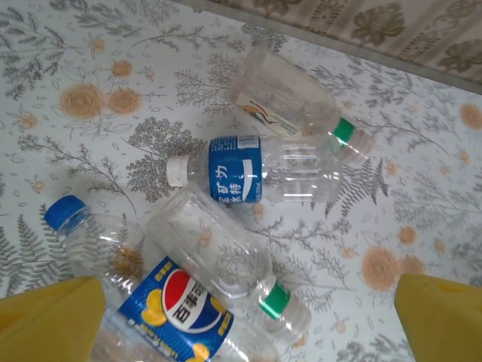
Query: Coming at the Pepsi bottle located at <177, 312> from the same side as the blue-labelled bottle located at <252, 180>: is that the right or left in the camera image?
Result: Right
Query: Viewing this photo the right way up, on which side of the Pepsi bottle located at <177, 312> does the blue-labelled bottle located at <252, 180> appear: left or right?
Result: Right
